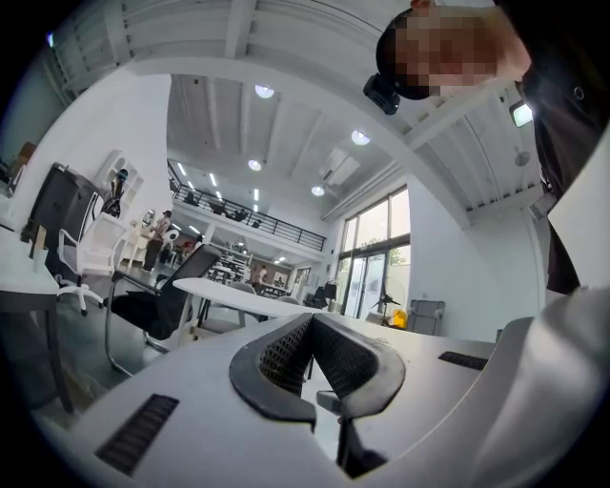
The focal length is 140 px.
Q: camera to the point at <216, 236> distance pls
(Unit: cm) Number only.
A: 573.8
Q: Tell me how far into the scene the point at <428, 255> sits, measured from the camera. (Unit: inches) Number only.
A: 90.5
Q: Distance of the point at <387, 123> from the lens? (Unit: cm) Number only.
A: 101.0
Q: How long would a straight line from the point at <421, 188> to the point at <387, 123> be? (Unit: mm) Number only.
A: 2742
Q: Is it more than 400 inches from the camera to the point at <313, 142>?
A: no
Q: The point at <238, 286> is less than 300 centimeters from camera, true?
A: yes
